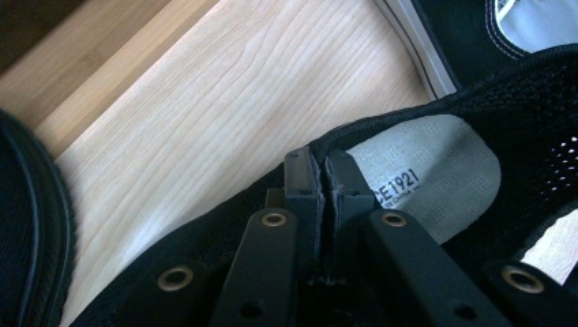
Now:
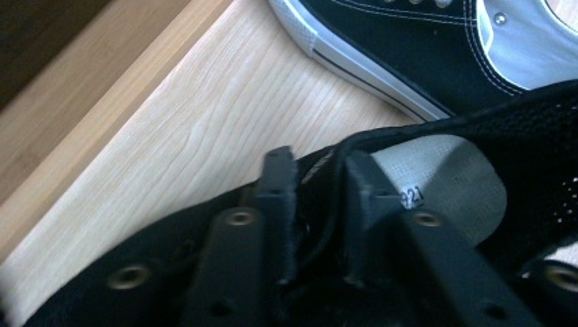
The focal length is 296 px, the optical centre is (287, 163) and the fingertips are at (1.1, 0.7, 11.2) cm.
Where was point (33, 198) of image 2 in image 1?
[97, 91]
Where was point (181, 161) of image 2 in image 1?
[234, 73]
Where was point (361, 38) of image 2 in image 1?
out of view
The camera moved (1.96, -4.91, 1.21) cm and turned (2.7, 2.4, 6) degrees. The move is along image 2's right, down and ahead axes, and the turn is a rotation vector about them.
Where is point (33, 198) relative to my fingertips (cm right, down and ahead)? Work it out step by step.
Match in image 1: (97, 91)
Lens distortion: small
Corrected for the turn = (97, 91) rotated by (-2.7, -2.4, -6) degrees = (75, 125)
Parallax in y = 125 − 198 = -73 px
Pixels from centre = 125 − 163 = -38 px
Depth = (focal length × move down − pixels from centre × move ahead) / parallax = (296 × (-4.91) − (-38) × 1.21) / (-73) = (-1453.36 − (-45.98)) / (-73) = -1407.38 / (-73) = 19.3 cm
Right of the camera ≈ -16.8 cm
Down from the camera ≈ 2.3 cm
From the fingertips = (right, down, depth) − fingertips = (-16.8, 2.3, 19.3) − (1.1, 0.7, 11.2) = (-17.9, 1.6, 8.1) cm
Between the fingers? no
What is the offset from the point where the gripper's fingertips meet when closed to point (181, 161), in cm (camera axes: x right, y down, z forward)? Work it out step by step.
Match in image 1: (234, 73)
Lens distortion: small
Corrected for the turn = (234, 73) rotated by (-2.7, -2.4, -6) degrees = (213, 94)
Parallax in y = 94 − 161 = -67 px
Pixels from centre = 94 − 163 = -69 px
Depth = (focal length × move down − pixels from centre × move ahead) / parallax = (296 × (-4.91) − (-69) × 1.21) / (-67) = (-1453.36 − (-83.49)) / (-67) = -1369.87 / (-67) = 20.4 cm
Right of the camera = (x − centre x) × depth / focal length = (181 − 287) × 20.4 / 296 = -7.3 cm
Down from the camera = (y − centre y) × depth / focal length = (161 − 163) × 20.4 / 296 = -0.1 cm
From the fingertips = (right, down, depth) − fingertips = (-7.3, -0.1, 20.4) − (1.1, 0.7, 11.2) = (-8.4, -0.8, 9.2) cm
Between the fingers? no
